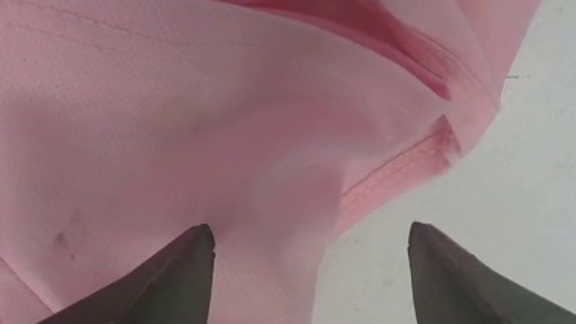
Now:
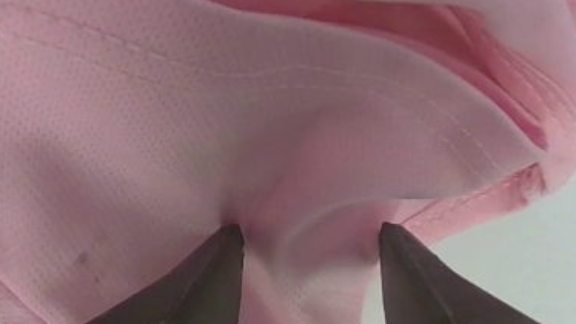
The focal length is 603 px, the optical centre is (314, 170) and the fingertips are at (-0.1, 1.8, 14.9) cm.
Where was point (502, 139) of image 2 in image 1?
[420, 104]
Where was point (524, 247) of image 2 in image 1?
[458, 211]
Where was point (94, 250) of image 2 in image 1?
[70, 230]
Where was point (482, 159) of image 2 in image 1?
[407, 123]
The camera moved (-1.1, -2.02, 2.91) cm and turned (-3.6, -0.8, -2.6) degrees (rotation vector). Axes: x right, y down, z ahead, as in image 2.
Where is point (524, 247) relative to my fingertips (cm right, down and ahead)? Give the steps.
Same point in image 1: (458, 211)
Lens distortion: small
With the camera's turn undone = (458, 211) rotated by (3.6, 0.8, 2.6) degrees = (465, 180)
Shift in y = 180 - 247 = -67 px
Pixels from centre = 180 - 170 = 10 px
Depth = (focal length × move down - pixels from centre × move ahead) / shift = (603 × (-2.02) - 10 × 2.91) / (-67) = (-1218.06 - 29.1) / (-67) = -1247.16 / (-67) = 18.6 cm
Right of the camera = (x - centre x) × depth / focal length = (524 - 314) × 18.6 / 603 = 6.5 cm
Down from the camera = (y - centre y) × depth / focal length = (247 - 170) × 18.6 / 603 = 2.4 cm
From the fingertips = (right, down, depth) - fingertips = (6.5, 2.4, 18.6) - (-0.1, 1.8, 14.9) = (6.6, 0.6, 3.7) cm
Is that point where the fingertips would close? no
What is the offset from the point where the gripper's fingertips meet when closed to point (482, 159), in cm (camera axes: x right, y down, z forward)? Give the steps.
Same point in image 1: (407, 123)
Lens distortion: small
With the camera's turn undone = (407, 123) rotated by (3.6, 0.8, 2.6) degrees = (419, 89)
Shift in y = 89 - 159 = -70 px
Pixels from centre = 89 - 170 = -81 px
Depth = (focal length × move down - pixels from centre × move ahead) / shift = (603 × (-2.02) - (-81) × 2.91) / (-70) = (-1218.06 - (-235.71)) / (-70) = -982.35 / (-70) = 14.0 cm
Right of the camera = (x - centre x) × depth / focal length = (482 - 314) × 14.0 / 603 = 3.9 cm
Down from the camera = (y - centre y) × depth / focal length = (159 - 170) × 14.0 / 603 = -0.3 cm
From the fingertips = (right, down, depth) - fingertips = (3.9, -0.3, 14.0) - (-0.1, 1.8, 14.9) = (4.0, -2.1, -0.9) cm
Is that point where the fingertips would close? no
